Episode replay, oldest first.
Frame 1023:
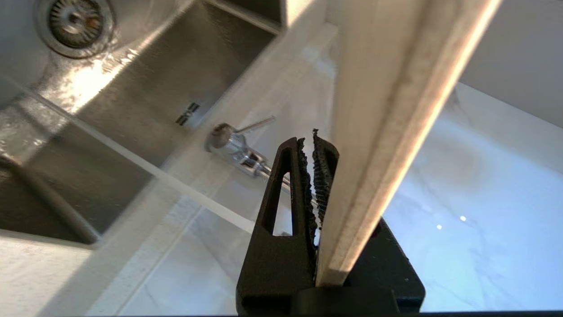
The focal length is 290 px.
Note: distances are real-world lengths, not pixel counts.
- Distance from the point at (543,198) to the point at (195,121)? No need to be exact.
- 663 millimetres
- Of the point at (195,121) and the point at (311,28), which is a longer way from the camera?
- the point at (311,28)
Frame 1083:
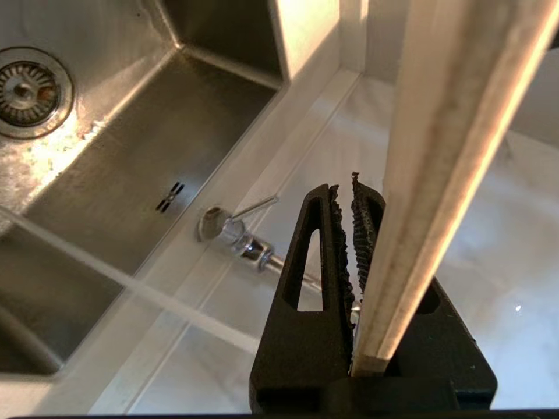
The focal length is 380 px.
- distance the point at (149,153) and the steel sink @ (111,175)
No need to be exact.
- 62 millimetres
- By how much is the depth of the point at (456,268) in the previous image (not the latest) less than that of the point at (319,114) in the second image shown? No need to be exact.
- 197 millimetres
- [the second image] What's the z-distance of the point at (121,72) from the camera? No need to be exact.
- 587 millimetres
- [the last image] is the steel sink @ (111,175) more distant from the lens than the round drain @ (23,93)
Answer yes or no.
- yes
